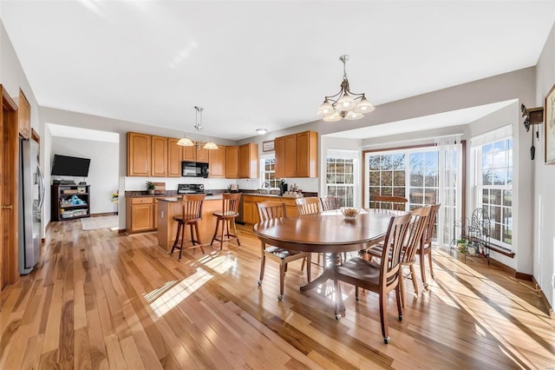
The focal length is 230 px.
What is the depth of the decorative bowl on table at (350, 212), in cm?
269.7
